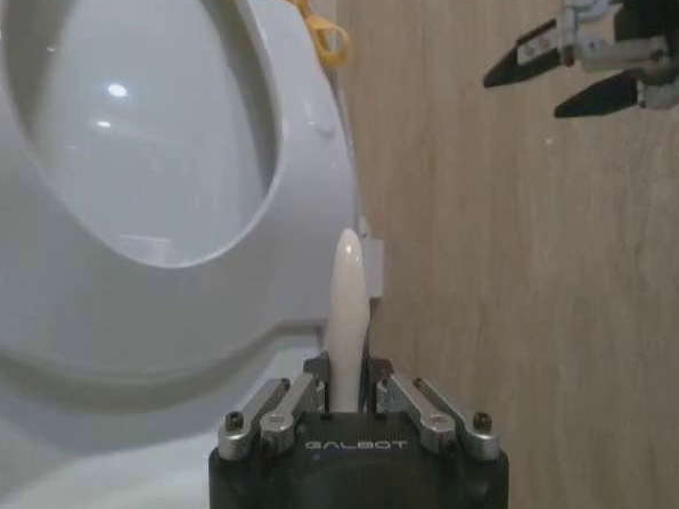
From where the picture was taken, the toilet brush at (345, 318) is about 17.6 cm away.
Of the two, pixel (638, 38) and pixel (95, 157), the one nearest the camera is pixel (638, 38).
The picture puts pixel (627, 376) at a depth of 44.4 cm.
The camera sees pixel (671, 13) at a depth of 21.2 cm.
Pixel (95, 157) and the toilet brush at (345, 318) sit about 27.2 cm from each other.
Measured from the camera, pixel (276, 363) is 36.0 cm away.
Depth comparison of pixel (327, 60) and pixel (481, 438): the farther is pixel (327, 60).
